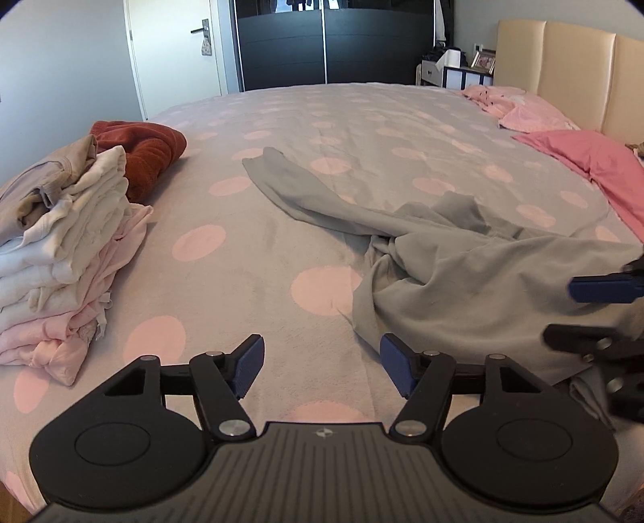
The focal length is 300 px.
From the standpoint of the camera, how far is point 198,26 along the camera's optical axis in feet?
5.594

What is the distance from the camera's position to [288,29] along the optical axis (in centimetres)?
185.8

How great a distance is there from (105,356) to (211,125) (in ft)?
2.725

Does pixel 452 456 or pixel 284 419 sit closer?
pixel 452 456

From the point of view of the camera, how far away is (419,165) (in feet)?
1.711

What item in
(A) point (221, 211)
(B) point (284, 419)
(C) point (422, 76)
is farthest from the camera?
(C) point (422, 76)

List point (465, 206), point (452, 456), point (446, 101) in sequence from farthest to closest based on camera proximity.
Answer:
point (446, 101) → point (465, 206) → point (452, 456)

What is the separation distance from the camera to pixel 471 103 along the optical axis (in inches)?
42.55

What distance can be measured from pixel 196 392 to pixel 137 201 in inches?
18.06

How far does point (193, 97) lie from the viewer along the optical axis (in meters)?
2.151

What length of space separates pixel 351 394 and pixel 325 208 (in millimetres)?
227

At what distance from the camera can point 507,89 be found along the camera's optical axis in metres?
1.077

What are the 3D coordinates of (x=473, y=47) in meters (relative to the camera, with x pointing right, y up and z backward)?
(1.134, 1.667, -1.607)

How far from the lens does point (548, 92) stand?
0.931 meters

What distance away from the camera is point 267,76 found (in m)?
2.132

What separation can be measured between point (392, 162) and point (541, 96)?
47.78 inches

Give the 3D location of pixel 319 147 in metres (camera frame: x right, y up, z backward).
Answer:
(-0.010, 0.255, -0.603)

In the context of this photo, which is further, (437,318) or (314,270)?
(314,270)

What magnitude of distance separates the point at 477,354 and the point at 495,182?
42.4 cm

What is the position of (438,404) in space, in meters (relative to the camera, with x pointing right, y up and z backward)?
(0.029, -0.035, -0.067)

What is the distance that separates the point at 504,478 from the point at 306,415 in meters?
0.180

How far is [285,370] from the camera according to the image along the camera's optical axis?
0.228 metres

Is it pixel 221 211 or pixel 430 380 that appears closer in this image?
pixel 430 380
